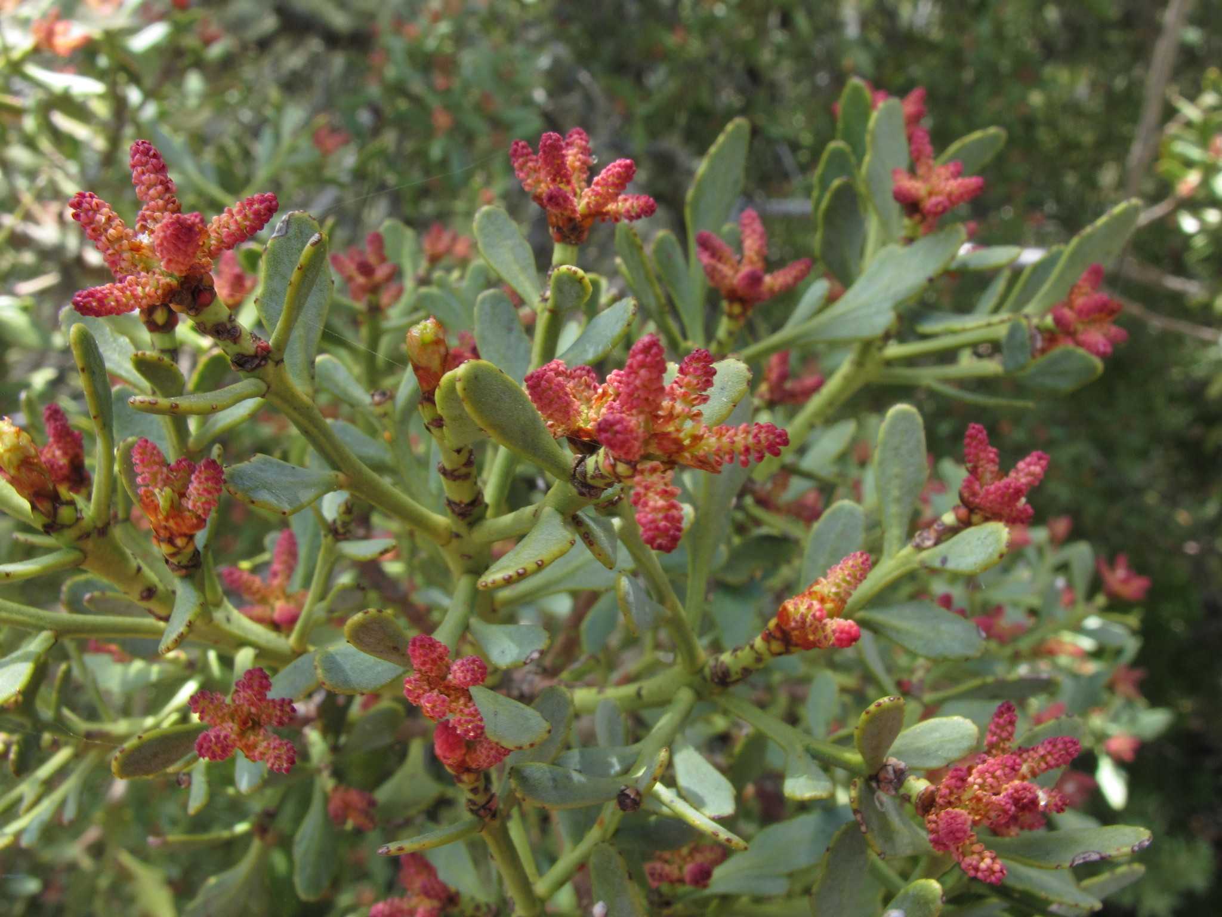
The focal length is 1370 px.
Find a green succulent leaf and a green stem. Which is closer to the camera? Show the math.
Green succulent leaf: at (303, 289), depth ~ 12.7 cm
Green stem: at (613, 808), depth ~ 14.9 cm
Depths: 12.7 < 14.9
Answer: green succulent leaf
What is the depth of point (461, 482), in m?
0.139
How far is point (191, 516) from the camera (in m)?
0.137
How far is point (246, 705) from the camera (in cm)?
13.6
